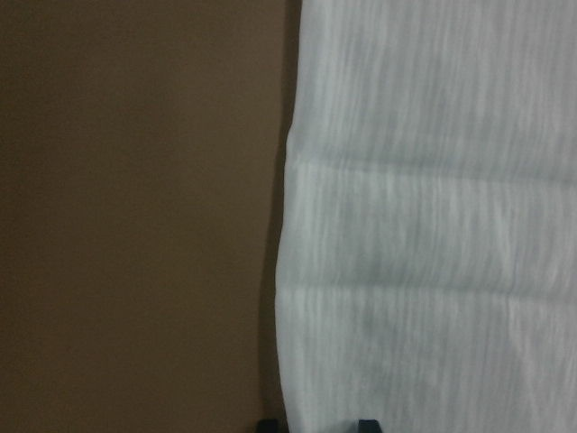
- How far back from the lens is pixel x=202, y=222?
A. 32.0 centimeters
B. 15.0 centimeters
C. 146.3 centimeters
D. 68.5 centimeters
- B.
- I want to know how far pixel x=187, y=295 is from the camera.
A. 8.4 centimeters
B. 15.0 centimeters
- B.
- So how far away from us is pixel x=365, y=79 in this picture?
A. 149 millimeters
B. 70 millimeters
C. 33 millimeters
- A.
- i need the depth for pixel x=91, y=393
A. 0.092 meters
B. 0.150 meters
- B.
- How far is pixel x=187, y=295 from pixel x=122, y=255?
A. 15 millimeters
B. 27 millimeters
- B.
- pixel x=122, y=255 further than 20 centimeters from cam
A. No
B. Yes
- A.
